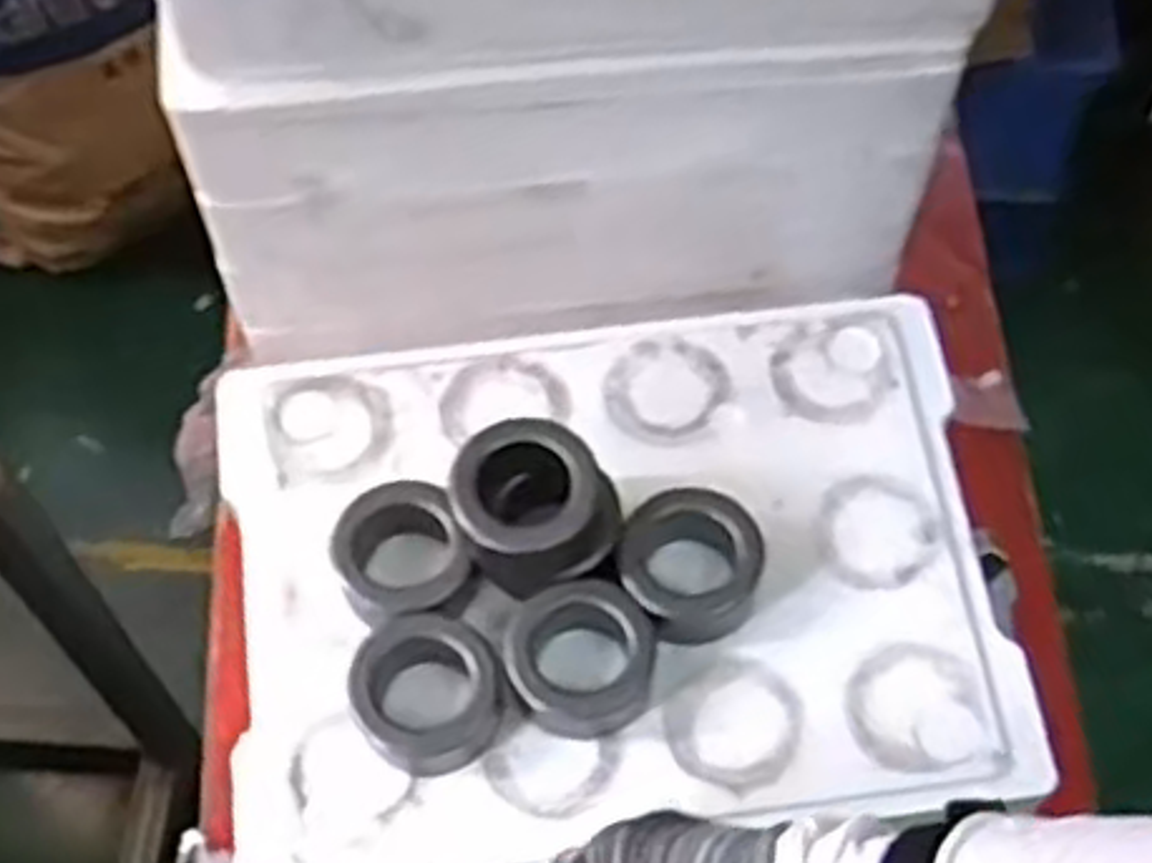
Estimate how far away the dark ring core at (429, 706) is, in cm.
67.6
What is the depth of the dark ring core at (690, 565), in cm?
70.2
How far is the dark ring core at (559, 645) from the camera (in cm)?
68.0
